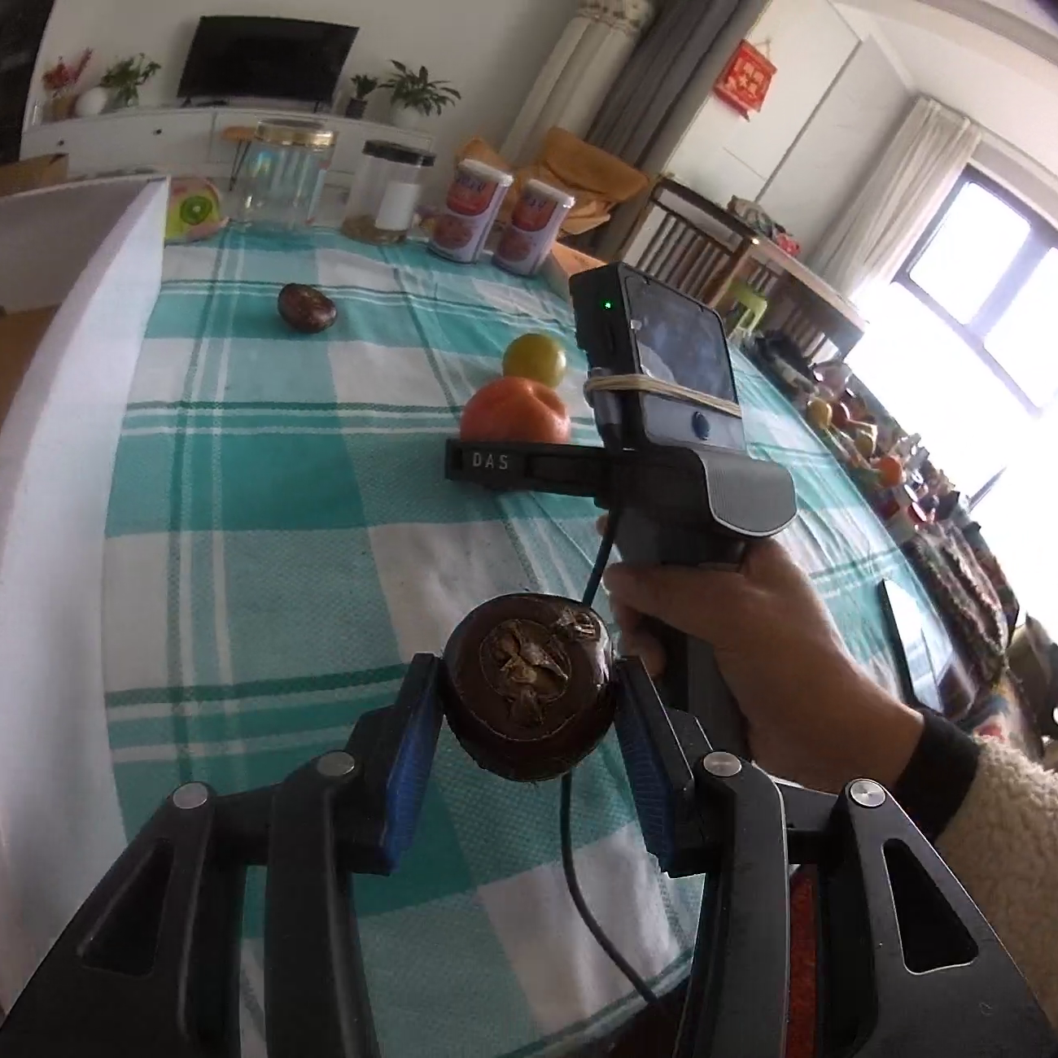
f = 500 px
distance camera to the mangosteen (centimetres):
11
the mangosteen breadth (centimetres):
4
